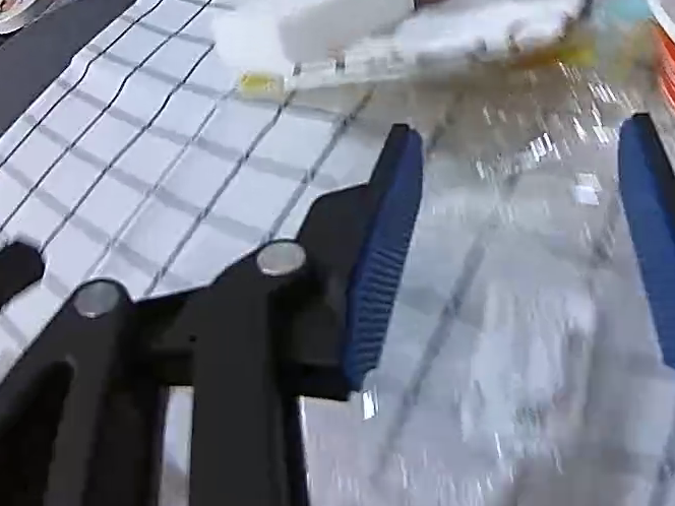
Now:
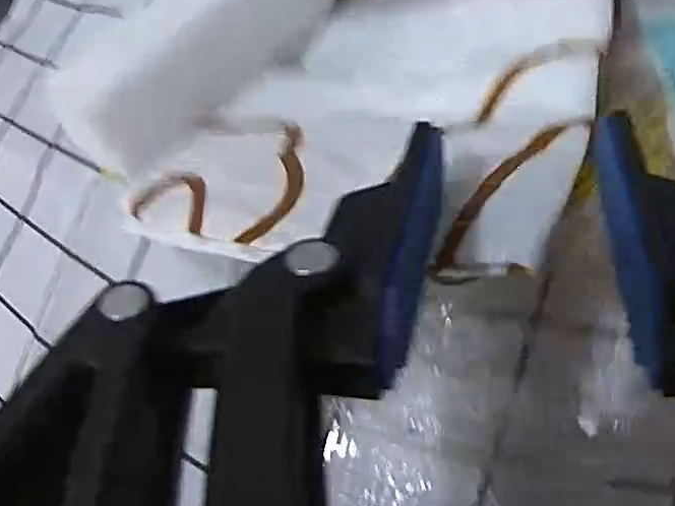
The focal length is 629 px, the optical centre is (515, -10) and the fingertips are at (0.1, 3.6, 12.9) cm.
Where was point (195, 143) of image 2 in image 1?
[323, 70]
